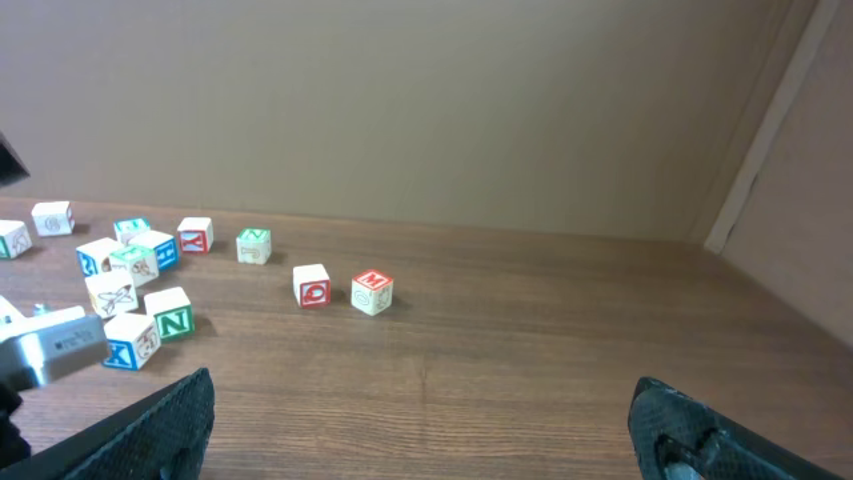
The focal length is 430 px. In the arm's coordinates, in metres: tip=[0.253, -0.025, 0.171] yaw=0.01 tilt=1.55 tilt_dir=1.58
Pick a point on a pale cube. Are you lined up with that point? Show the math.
Pale cube: pixel (131, 328)
Spot straight below the gripper: below the image
Offset right in the image: about -0.207 m
Offset up in the image: about 0.193 m
Image right, in the arm's axes = (cos(yaw), sin(yaw)) = (cos(0.01), sin(0.01)) = (1.000, 0.010)
Image up, in the arm's axes = (-sin(yaw), cos(yaw)) = (-0.010, 1.000)
Move = offset right * image right + offset up * image up = -0.207 * (1.000, 0.010) + 0.193 * (-0.010, 1.000) = (-0.209, 0.191) m
Goal = tip + move = (0.253, -0.025) + (-0.209, 0.191) = (0.044, 0.166) m
Length of the move = sqrt((-0.209)^2 + 0.191^2) = 0.283 m
Lined up (within 0.02 m)? 0.283 >= 0.02, so no
